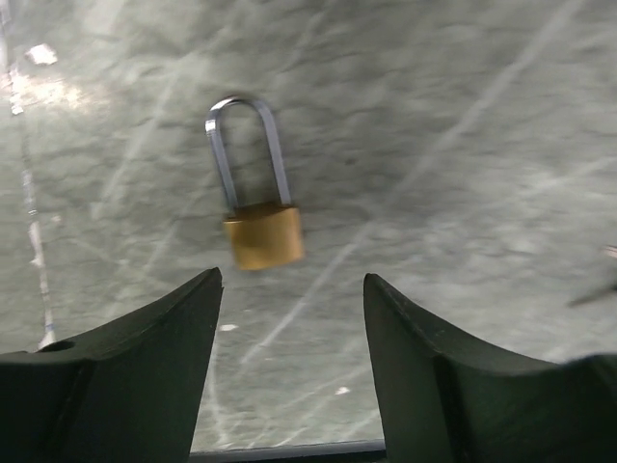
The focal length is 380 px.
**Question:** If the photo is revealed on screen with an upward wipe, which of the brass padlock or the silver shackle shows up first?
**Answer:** The brass padlock.

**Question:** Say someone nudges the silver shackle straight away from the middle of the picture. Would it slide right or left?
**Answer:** Left.

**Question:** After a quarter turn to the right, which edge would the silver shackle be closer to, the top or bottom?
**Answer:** Top.

